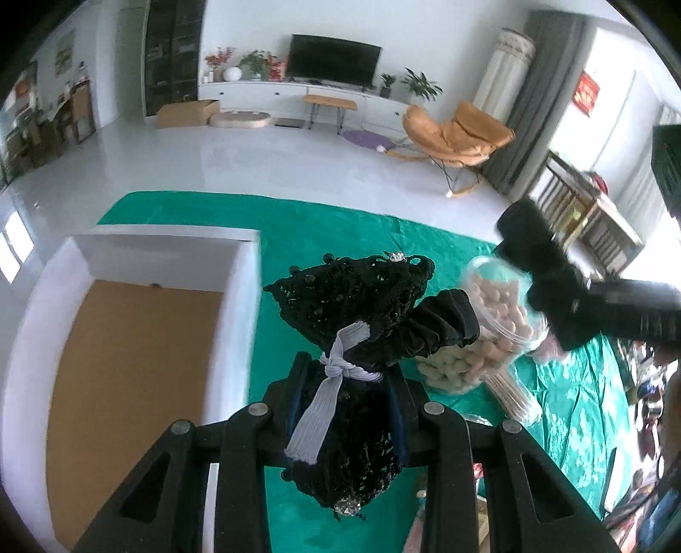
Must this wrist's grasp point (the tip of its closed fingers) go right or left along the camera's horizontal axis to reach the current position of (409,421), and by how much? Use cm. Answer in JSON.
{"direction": "right", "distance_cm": 2.1}

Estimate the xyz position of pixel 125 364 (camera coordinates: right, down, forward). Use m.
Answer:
(-0.270, 0.093, 0.231)

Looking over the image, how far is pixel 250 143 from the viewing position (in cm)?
177.8

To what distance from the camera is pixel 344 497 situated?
75 millimetres

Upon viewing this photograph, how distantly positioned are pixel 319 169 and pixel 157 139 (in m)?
1.687

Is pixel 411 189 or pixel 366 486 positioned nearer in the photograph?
pixel 366 486

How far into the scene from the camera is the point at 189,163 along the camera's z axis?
4.930ft

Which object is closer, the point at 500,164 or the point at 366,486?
the point at 366,486

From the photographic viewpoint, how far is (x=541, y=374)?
0.359 meters

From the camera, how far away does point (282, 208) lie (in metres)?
0.474

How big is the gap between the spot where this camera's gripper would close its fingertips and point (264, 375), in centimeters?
19.4

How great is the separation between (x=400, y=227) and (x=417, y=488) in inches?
17.73

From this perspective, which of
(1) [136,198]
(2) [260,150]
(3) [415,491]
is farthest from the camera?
(2) [260,150]

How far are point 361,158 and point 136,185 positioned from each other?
1715 mm

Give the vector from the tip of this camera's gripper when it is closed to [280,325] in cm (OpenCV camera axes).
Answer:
(-8.2, 1.2, 20.0)

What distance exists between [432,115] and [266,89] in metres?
1.706

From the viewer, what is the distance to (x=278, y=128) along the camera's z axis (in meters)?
2.040

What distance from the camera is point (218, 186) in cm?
139.2

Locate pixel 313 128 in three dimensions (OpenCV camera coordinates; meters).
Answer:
(-0.288, -1.531, 2.142)

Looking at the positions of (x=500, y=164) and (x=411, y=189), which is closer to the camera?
(x=411, y=189)

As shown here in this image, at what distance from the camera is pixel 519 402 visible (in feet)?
0.944

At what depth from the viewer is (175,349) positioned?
0.263 meters

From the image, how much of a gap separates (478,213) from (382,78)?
1.622m

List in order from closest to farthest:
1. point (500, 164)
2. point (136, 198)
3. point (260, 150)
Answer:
point (136, 198) < point (260, 150) < point (500, 164)

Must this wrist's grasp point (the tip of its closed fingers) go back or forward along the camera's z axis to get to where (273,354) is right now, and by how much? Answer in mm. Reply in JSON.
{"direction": "forward", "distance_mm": 175}

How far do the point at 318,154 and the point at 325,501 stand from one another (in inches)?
81.60

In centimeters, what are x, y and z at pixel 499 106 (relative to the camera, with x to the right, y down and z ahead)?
(149.6, -176.1, 172.6)
